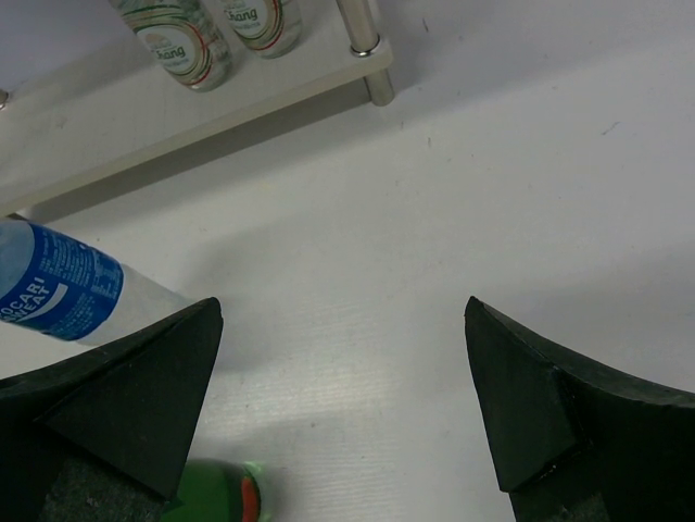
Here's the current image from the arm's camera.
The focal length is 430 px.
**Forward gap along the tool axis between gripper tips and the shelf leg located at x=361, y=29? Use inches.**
roughly 11.6 in

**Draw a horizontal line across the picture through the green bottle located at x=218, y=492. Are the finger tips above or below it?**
above

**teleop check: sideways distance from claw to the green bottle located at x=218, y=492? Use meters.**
left: 0.080 m

